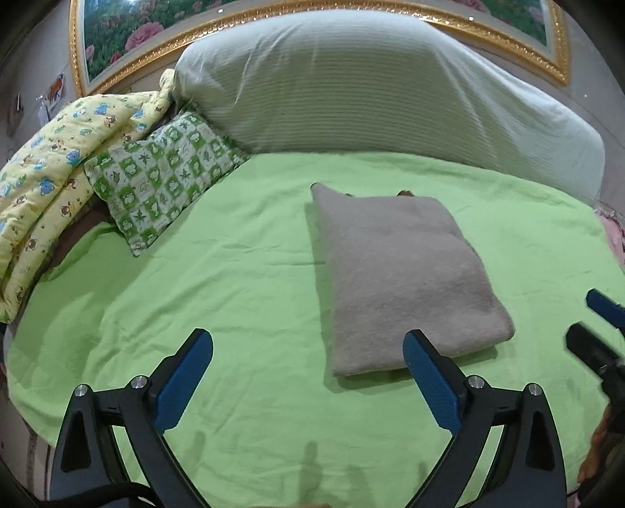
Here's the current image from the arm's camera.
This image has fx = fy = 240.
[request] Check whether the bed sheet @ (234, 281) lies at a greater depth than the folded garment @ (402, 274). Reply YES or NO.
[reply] YES.
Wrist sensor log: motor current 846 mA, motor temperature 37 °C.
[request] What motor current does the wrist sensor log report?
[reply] The reported motor current is 846 mA.
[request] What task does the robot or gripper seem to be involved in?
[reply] It seems to be folding or handling a piece of fabric on a covered surface.
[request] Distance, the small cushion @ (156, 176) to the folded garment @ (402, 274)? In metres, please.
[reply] Roughly 0.475 m.
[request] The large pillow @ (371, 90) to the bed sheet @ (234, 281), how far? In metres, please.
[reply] Looks like 0.450 m.
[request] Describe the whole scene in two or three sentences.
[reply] A greyish-brown piece of fabric lies on a bright green sheet, with black gripper fingers with blue pads in the foreground. A green and white checked pillow and a yellow patterned cover are on the left, and a long pale covered shape runs along the back. Behind it, a gold-framed picture of flowers is partly visible.
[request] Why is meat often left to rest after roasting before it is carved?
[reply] Resting helps the meat hold on to more of its juices when it is cut.
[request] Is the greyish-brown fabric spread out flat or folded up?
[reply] It is folded up into a compact, roughly four-sided shape.
